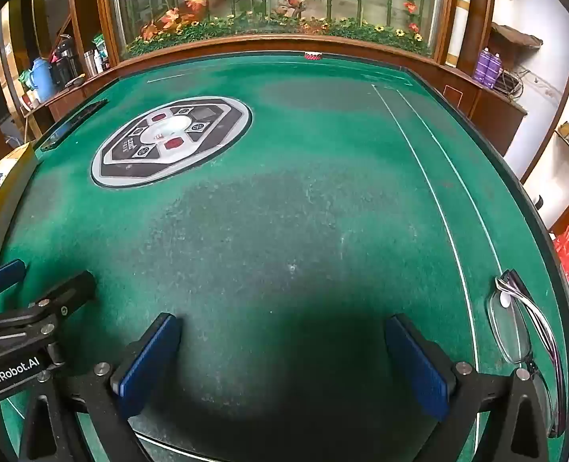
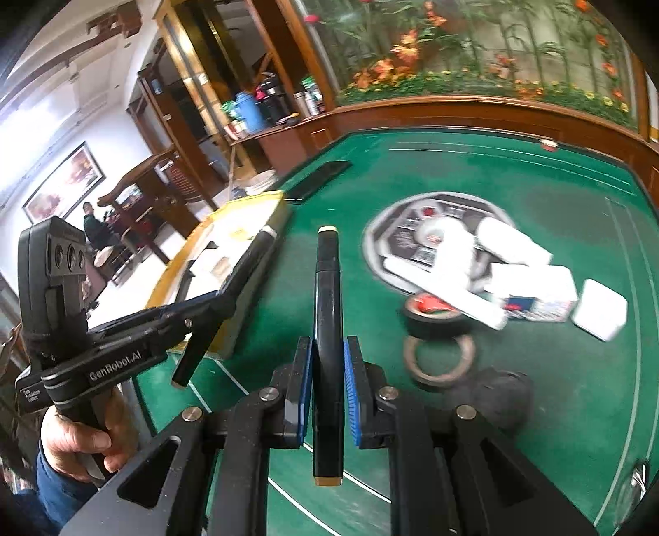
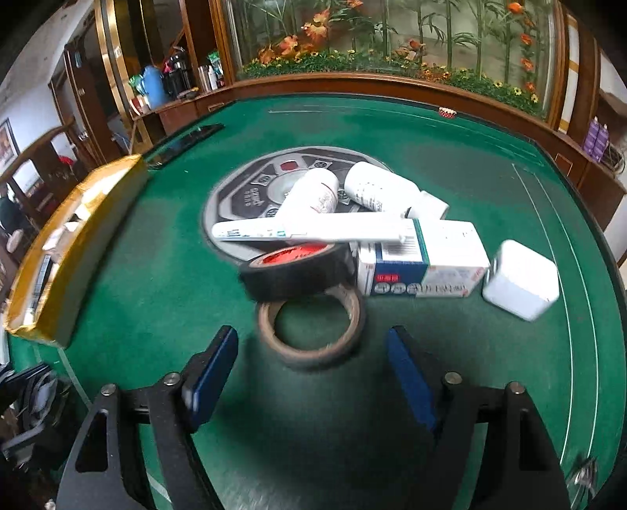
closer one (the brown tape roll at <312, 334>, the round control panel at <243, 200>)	The brown tape roll.
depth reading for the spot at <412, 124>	32.7 centimetres.
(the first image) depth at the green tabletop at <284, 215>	15.5 centimetres.
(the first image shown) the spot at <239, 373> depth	9.6 centimetres.
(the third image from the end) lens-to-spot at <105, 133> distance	25.3 centimetres.
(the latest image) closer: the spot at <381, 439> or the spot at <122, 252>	The spot at <381, 439>.
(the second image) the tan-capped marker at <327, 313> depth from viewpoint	12.7 centimetres.
